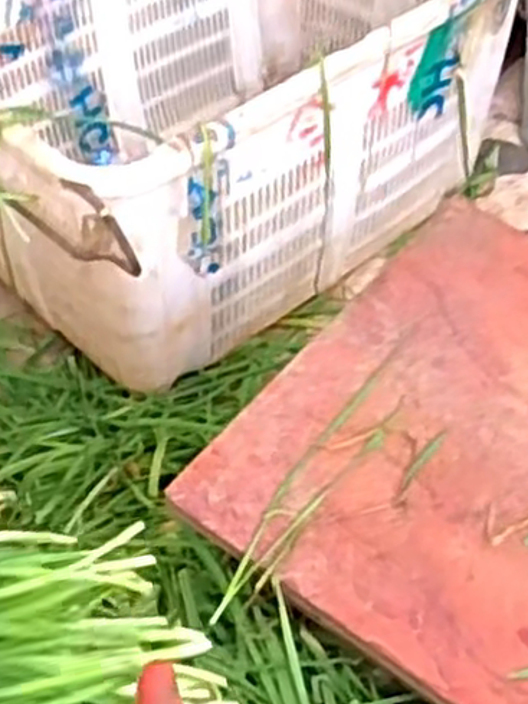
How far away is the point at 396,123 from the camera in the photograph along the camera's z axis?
118.7 cm

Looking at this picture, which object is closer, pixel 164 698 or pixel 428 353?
pixel 164 698

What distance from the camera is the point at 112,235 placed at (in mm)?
898

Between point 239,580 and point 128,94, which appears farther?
point 128,94

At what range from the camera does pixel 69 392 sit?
1176 millimetres

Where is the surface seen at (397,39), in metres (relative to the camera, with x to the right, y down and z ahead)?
(0.141, -0.326, 1.090)

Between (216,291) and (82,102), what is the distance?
43.4 cm

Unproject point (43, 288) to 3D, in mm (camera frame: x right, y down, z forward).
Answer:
(-256, -71, 1159)

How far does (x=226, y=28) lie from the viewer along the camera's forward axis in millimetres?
1558

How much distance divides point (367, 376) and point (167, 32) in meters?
0.925

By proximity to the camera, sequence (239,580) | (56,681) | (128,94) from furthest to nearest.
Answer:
(128,94), (239,580), (56,681)

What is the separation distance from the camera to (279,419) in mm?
694

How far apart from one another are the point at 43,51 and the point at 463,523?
93.3 centimetres

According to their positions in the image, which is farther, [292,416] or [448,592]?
[292,416]

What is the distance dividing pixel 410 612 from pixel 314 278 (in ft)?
2.207

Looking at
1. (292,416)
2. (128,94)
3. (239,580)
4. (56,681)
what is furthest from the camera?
(128,94)

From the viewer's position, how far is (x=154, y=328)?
107.3 cm

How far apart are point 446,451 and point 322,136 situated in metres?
0.477

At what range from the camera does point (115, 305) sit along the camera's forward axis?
1.014 meters

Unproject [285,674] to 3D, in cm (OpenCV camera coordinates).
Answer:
(1.3, 19.9, 59.5)

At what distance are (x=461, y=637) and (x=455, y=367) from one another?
213mm

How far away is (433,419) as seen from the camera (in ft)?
2.311

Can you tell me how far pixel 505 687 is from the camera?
0.580 m
